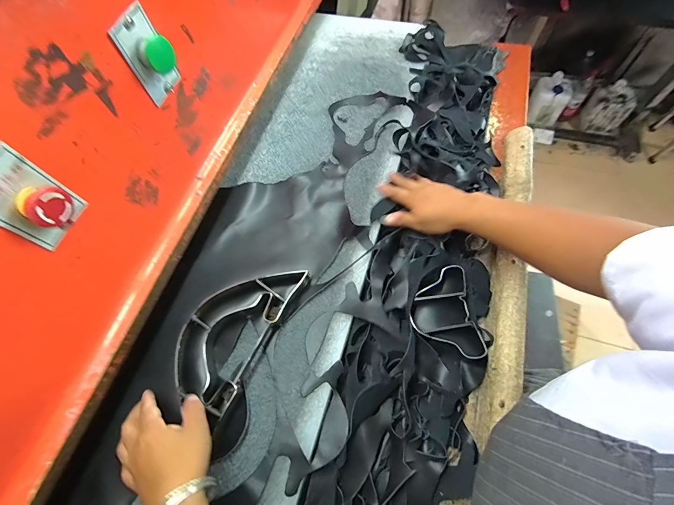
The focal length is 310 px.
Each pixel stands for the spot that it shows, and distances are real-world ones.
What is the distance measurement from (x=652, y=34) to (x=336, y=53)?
195.5 centimetres

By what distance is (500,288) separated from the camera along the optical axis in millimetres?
464

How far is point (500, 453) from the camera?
0.255m

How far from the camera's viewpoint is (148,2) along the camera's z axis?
1.168 ft

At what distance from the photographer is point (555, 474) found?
8.25 inches

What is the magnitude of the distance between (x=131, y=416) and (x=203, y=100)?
44.4cm

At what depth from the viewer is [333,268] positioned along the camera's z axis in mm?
502

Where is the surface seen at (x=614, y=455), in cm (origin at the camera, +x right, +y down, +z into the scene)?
(16.5, 12.1, 18.6)

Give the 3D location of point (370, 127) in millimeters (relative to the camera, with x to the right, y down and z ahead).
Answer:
(67, -250, 625)

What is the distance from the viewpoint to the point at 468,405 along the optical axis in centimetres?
42.5

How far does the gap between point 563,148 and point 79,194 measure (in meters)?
2.326

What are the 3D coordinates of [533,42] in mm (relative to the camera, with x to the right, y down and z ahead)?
(1025, -1100, 1636)

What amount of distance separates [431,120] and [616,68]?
2.101 meters

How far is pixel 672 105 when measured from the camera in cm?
184.6

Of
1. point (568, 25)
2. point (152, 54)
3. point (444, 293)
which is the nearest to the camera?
point (152, 54)

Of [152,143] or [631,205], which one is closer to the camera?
[152,143]

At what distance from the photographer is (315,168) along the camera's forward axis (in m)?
0.594

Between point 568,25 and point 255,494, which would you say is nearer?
point 255,494

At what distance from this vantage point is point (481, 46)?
0.734 meters

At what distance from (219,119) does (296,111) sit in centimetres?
19.0

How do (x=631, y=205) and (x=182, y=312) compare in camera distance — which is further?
(x=631, y=205)

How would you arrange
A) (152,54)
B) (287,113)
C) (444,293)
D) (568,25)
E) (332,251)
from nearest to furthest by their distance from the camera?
(152,54) < (444,293) < (332,251) < (287,113) < (568,25)

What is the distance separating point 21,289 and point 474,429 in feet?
1.749
